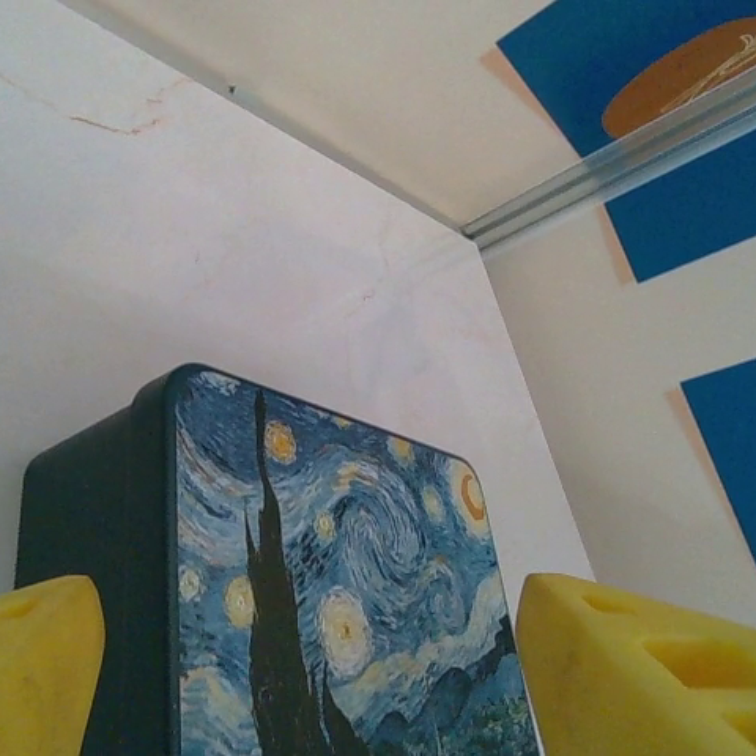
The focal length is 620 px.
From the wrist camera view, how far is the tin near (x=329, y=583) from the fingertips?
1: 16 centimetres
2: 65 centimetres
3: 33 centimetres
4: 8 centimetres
4

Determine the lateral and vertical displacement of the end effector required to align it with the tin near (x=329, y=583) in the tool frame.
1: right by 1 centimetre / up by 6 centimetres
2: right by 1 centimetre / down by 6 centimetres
2

